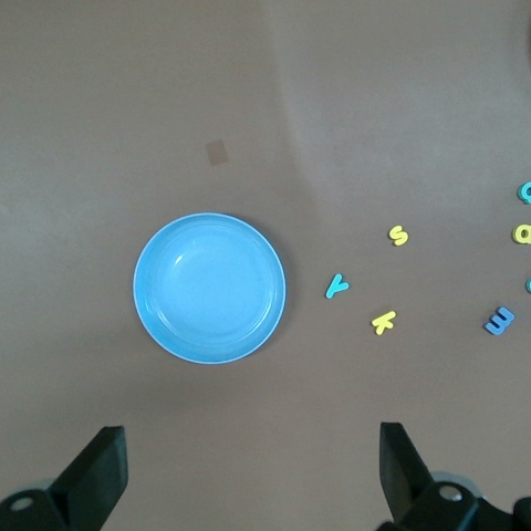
For the next grasp on the blue plate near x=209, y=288, shift left or shift right?
Answer: Left
Compute the depth of the blue plate in camera coordinates. Give it in cm.
Answer: 57.4 cm
Report the blue plate's offset above or below the gripper's aim line in the gripper's own frame. Give it in cm.
Answer: Up by 0.2 cm
